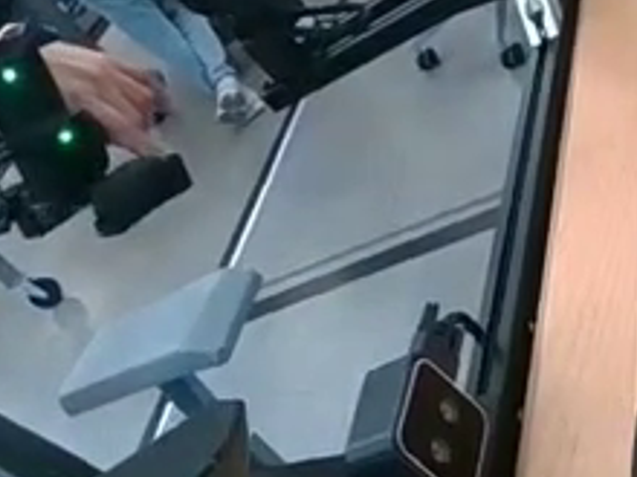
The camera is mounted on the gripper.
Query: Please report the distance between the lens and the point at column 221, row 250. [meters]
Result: 2.84
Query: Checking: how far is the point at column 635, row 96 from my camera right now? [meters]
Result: 0.47
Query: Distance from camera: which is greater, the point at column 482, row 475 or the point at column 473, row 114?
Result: point at column 473, row 114
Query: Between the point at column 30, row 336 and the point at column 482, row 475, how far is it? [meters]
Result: 3.09
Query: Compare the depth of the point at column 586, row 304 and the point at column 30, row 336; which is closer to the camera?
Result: point at column 586, row 304
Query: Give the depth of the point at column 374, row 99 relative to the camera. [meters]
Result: 2.87
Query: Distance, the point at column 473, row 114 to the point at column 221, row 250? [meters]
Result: 0.89
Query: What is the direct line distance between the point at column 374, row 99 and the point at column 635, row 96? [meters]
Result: 2.42
